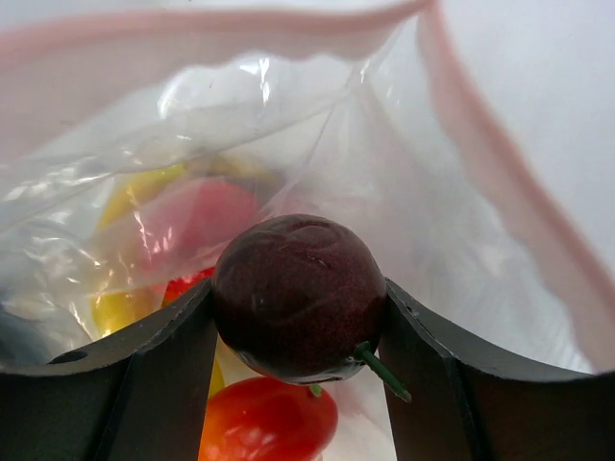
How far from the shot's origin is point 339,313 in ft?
0.349

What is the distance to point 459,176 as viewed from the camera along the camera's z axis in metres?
0.214

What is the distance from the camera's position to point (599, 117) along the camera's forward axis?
189 millimetres

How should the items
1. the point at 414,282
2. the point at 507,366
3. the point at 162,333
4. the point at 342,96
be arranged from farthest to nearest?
the point at 342,96 > the point at 414,282 > the point at 162,333 > the point at 507,366

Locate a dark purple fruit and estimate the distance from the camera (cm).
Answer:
(300,293), 10.6 cm

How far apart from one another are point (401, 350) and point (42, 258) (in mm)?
247

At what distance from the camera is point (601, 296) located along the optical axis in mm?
184

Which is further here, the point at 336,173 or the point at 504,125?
the point at 336,173

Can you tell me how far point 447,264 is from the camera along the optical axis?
214mm

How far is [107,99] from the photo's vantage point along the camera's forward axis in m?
0.250

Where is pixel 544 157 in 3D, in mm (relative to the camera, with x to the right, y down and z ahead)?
(126, -40, 198)

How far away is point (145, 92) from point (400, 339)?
0.230 metres

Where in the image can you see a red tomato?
[264,422]

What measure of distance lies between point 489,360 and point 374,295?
0.045 metres

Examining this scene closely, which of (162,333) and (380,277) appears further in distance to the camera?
(380,277)

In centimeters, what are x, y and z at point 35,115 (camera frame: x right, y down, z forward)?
(-18.1, -7.9, 24.8)

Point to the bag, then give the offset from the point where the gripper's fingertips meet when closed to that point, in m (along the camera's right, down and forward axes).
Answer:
[288, 107], offset (-0.009, -0.103, 0.097)

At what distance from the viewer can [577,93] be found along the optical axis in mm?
193

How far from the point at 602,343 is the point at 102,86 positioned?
12.88 inches

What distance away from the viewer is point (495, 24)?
211 mm
